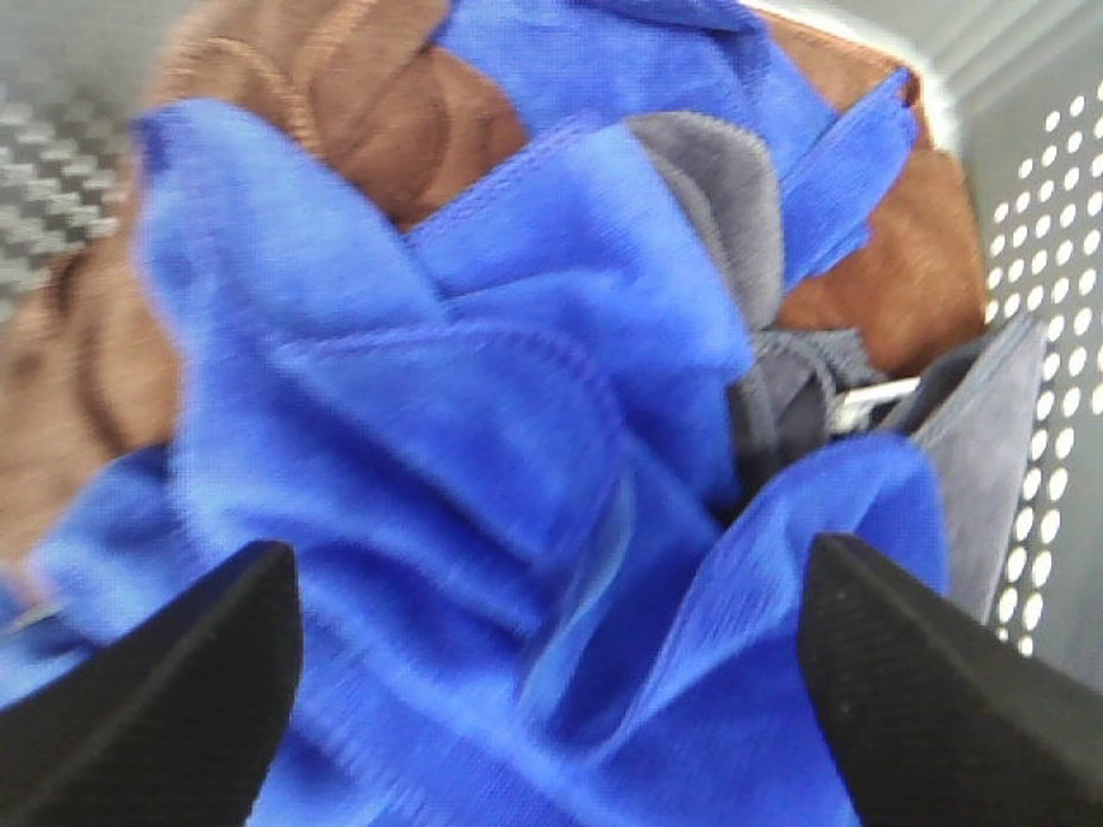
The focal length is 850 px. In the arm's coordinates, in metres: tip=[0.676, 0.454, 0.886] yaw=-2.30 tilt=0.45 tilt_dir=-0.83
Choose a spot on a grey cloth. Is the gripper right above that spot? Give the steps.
Grey cloth: at (733, 190)
Going straight down, the gripper lands at: (529, 553)
Error right in the image: about 0.059 m
Error up in the image: about 0.096 m
Image right, in the arm's axes = (cos(yaw), sin(yaw)) = (cos(-2.30), sin(-2.30)) = (-0.666, -0.746)
Image up, in the arm's axes = (-sin(yaw), cos(yaw)) = (0.746, -0.666)
Move = error right * image right + error up * image up = 0.059 * (-0.666, -0.746) + 0.096 * (0.746, -0.666) = (0.032, -0.108) m
Goal = tip + move = (0.676, 0.454) + (0.032, -0.108) = (0.708, 0.346) m
Length of the move = sqrt(0.032^2 + (-0.108)^2) = 0.113 m
Lined up (within 0.02 m)? 0.113 >= 0.02, so no
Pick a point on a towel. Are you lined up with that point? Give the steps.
Towel: at (516, 433)
Going straight down, the gripper lands at: (529, 553)
Error right in the image: about -0.003 m
Error up in the image: about 0.024 m
Image right, in the arm's axes = (cos(yaw), sin(yaw)) = (cos(-2.30), sin(-2.30)) = (-0.666, -0.746)
Image up, in the arm's axes = (-sin(yaw), cos(yaw)) = (0.746, -0.666)
Move = error right * image right + error up * image up = -0.003 * (-0.666, -0.746) + 0.024 * (0.746, -0.666) = (0.020, -0.014) m
Goal = tip + move = (0.676, 0.454) + (0.020, -0.014) = (0.696, 0.440) m
Length of the move = sqrt(0.020^2 + (-0.014)^2) = 0.024 m
Lined up (within 0.02 m)? 0.024 >= 0.02, so no
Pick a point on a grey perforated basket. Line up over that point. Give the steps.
Grey perforated basket: at (1052, 261)
Going straight down, the gripper lands at: (529, 553)
Error right in the image: about 0.139 m
Error up in the image: about 0.074 m
Image right, in the arm's axes = (cos(yaw), sin(yaw)) = (cos(-2.30), sin(-2.30)) = (-0.666, -0.746)
Image up, in the arm's axes = (-sin(yaw), cos(yaw)) = (0.746, -0.666)
Move = error right * image right + error up * image up = 0.139 * (-0.666, -0.746) + 0.074 * (0.746, -0.666) = (-0.037, -0.153) m
Goal = tip + move = (0.676, 0.454) + (-0.037, -0.153) = (0.639, 0.301) m
Length of the move = sqrt((-0.037)^2 + (-0.153)^2) = 0.157 m
Lined up already (within 0.02 m)? 0.157 >= 0.02, so no
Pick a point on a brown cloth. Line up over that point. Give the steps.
Brown cloth: at (347, 87)
Going straight down, the gripper lands at: (529, 553)
Error right in the image: about -0.049 m
Error up in the image: about 0.118 m
Image right, in the arm's axes = (cos(yaw), sin(yaw)) = (cos(-2.30), sin(-2.30)) = (-0.666, -0.746)
Image up, in the arm's axes = (-sin(yaw), cos(yaw)) = (0.746, -0.666)
Move = error right * image right + error up * image up = -0.049 * (-0.666, -0.746) + 0.118 * (0.746, -0.666) = (0.121, -0.042) m
Goal = tip + move = (0.676, 0.454) + (0.121, -0.042) = (0.797, 0.412) m
Length of the move = sqrt(0.121^2 + (-0.042)^2) = 0.128 m
Lined up already (within 0.02 m)? 0.128 >= 0.02, so no
